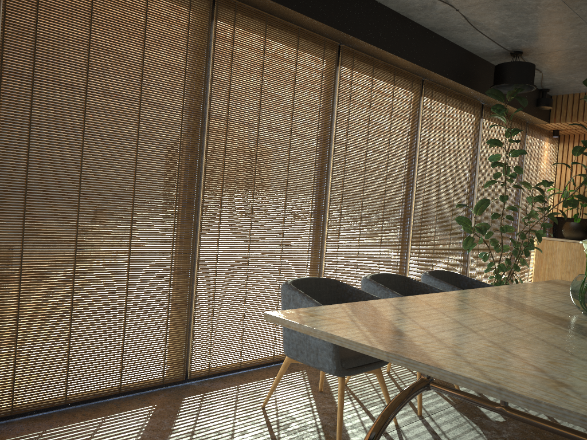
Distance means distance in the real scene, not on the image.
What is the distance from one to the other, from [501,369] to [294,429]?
1868 mm

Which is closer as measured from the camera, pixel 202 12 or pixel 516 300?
pixel 516 300

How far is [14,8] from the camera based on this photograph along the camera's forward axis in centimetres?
300

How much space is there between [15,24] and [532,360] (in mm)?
3268

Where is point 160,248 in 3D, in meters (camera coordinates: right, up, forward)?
(-0.99, -0.21, 3.77)

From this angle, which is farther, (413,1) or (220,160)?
(413,1)

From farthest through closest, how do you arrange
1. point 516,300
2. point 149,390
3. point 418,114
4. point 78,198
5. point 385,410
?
point 418,114 > point 149,390 > point 516,300 > point 78,198 > point 385,410

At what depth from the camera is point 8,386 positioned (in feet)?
10.3

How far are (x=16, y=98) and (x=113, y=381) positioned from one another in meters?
1.99

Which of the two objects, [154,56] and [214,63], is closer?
[154,56]

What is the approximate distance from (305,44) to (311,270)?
6.90 ft

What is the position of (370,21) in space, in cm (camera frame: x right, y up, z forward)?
(73, 189, 484)

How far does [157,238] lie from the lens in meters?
3.75

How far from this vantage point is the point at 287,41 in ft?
14.7

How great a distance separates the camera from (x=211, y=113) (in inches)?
157

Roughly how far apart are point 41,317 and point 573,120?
7.62m

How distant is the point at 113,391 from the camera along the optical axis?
3.60 m

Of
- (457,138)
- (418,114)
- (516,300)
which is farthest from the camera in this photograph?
(457,138)

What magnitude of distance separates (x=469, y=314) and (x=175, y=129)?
7.90 ft

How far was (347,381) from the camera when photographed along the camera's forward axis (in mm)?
4270

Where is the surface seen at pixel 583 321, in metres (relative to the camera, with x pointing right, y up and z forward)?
(1.68, -0.59, 2.95)

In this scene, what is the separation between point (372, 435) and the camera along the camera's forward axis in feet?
7.93

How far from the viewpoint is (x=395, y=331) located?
2.33 metres
